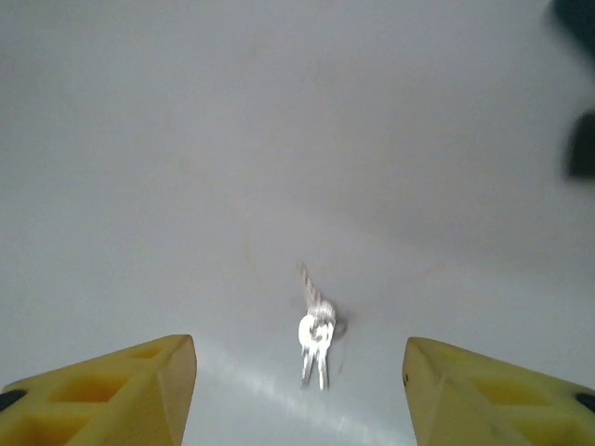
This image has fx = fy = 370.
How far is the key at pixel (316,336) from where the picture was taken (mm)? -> Roughly 201 mm.
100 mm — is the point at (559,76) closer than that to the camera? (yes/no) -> No.
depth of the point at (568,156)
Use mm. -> It's 174 mm away.
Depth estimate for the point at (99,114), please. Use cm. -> The point at (99,114) sits about 25.1 cm away.
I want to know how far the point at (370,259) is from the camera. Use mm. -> The depth is 196 mm.
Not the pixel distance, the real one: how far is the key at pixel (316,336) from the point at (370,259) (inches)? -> About 2.0 in, straight-line.
